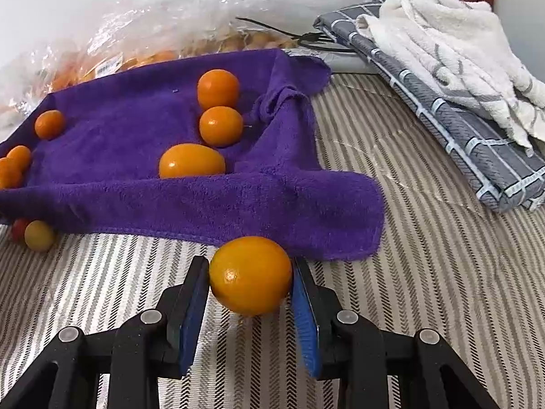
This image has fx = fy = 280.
Pulling the white towel at (453, 43) to centre it in the picture: is the leading edge its right or left side? left
Which one, the orange at (249, 272) or the red fruit at (18, 227), is not the rightmost of the two? the red fruit
Pushing the red fruit at (18, 227) rightward: does that bring it nearer the image centre? yes
Taking max over x of the image's centre point and the white towel at (453, 43), which would be picked, the object or the centre? the object
